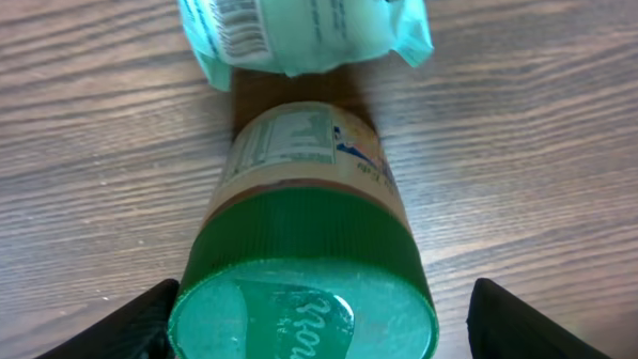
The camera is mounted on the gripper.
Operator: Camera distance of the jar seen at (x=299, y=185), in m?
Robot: 0.086 m
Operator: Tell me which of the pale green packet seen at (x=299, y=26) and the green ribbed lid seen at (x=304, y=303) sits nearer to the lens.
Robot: The green ribbed lid
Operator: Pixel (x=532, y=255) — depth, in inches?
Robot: 7.4 in
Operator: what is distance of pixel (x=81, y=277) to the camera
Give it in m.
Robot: 0.194 m
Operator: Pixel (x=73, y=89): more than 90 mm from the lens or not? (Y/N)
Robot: Y
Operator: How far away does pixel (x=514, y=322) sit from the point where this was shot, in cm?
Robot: 6.9 cm
